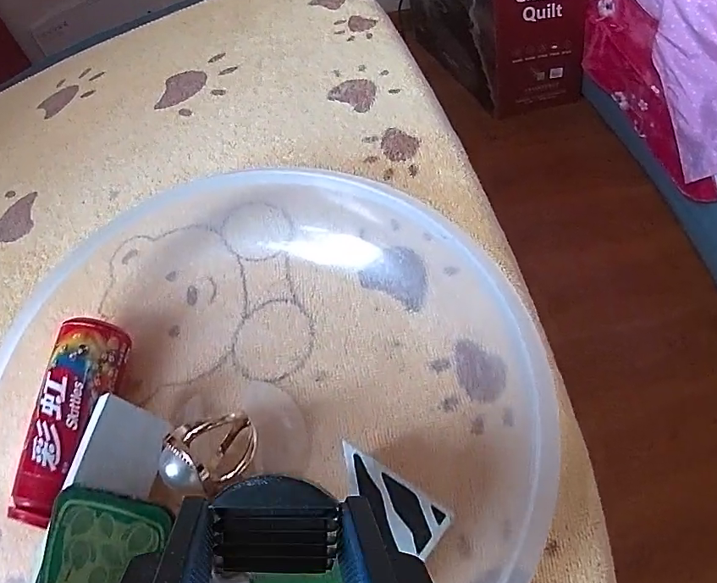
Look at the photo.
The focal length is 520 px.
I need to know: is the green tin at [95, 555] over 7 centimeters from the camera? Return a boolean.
True
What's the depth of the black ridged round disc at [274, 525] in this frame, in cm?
The camera is 10.6 centimeters from the black ridged round disc at [274, 525].
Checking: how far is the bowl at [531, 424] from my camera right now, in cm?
I'd estimate 15.2 centimeters.
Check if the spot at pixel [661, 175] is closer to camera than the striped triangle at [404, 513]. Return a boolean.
False
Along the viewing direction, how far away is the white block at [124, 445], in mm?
Maybe 170 millimeters.
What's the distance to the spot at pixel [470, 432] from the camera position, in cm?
I'd say 18.1 centimeters.
